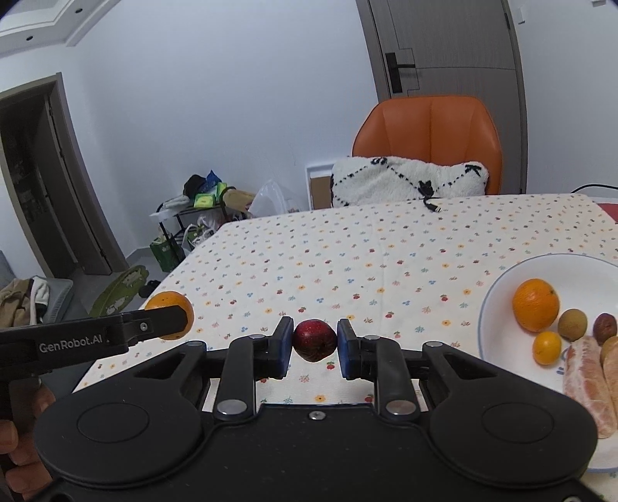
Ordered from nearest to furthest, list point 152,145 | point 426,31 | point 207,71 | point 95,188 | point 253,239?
1. point 253,239
2. point 426,31
3. point 207,71
4. point 152,145
5. point 95,188

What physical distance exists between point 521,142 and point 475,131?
3.379 ft

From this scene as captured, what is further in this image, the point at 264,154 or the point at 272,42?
the point at 264,154

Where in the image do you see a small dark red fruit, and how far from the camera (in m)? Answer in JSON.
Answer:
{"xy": [314, 340], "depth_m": 0.120}

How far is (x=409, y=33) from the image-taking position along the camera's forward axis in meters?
1.147

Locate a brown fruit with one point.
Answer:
[574, 324]

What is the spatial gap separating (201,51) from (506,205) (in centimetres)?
190.0

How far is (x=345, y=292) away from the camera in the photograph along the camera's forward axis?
0.299 meters

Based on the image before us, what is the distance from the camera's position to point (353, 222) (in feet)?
1.443

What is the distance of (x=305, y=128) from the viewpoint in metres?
1.585

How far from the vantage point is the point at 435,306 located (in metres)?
0.250

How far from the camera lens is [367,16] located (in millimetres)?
1140

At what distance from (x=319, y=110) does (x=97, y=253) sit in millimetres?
2418

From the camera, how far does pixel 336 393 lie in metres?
0.198

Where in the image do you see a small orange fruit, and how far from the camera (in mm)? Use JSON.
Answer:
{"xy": [547, 348], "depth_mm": 146}

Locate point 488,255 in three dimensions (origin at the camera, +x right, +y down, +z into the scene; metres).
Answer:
(0.196, 0.001, 0.292)

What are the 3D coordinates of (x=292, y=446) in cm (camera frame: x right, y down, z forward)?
(-0.5, 3.6, 4.6)

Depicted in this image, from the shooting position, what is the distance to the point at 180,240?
2.040 meters

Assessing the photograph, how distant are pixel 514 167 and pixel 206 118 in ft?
6.506

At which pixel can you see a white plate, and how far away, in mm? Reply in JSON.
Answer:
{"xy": [502, 286], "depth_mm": 199}

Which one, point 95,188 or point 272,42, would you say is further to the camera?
point 95,188
